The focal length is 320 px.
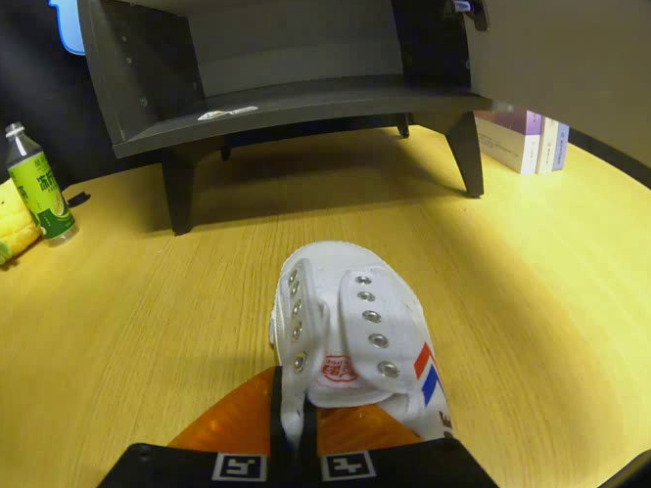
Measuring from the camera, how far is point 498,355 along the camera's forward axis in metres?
0.16

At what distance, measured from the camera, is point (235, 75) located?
441mm

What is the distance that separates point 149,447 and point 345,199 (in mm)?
310

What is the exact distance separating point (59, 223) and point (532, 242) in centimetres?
55.4

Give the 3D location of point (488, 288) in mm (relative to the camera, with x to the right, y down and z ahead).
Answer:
(118, 37, 210)

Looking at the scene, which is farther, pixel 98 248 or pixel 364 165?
pixel 364 165

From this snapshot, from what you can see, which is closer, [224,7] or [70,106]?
[224,7]

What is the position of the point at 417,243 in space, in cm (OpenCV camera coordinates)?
(7.8, -0.1, 26.4)

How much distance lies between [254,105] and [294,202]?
12.8 centimetres

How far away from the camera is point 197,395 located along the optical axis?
16.1 cm

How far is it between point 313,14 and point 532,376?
0.57 meters

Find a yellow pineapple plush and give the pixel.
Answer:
(0, 224)

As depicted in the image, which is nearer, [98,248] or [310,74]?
[98,248]

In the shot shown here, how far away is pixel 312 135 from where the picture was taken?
1.869ft

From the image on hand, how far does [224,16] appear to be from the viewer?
362 mm

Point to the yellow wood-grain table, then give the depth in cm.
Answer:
[130,341], 19.9 cm

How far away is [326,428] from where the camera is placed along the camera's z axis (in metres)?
0.09

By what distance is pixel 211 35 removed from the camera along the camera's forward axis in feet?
1.26

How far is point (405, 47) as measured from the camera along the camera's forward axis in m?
0.40
